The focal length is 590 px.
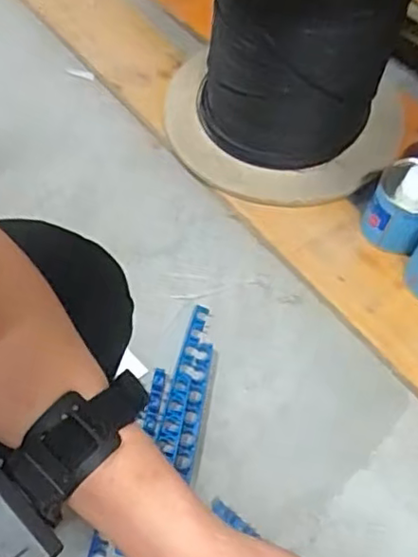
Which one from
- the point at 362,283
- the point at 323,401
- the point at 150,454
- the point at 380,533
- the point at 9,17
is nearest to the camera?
the point at 150,454

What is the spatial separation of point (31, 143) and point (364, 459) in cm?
73.0

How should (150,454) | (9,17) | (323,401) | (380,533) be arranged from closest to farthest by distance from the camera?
(150,454) → (380,533) → (323,401) → (9,17)

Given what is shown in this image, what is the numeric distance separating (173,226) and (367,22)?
0.353 m

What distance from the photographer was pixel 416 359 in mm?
846

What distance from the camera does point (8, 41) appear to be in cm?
117.0

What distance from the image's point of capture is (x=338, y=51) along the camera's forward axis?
866mm

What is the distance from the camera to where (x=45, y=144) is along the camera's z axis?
1.038 meters

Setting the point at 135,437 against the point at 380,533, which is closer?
the point at 135,437

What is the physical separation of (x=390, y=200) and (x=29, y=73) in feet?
2.156

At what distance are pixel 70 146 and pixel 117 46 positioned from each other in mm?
238

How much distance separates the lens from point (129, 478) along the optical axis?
0.839ft

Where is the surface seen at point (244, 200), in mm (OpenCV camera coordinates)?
(49, -109, 992)

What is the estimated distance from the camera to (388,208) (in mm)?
918

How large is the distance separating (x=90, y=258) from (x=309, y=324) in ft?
1.793

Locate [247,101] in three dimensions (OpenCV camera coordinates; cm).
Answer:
(4.9, -24.5, 96.8)

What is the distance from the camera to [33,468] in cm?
26.4

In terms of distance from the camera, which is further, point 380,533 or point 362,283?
point 362,283

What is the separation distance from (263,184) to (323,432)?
16.30 inches

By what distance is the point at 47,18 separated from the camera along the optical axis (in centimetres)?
121.9

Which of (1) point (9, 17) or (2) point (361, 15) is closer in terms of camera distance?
(2) point (361, 15)

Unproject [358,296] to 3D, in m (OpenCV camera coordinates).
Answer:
(0.210, 0.036, 0.900)

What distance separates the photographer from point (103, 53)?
116.2cm
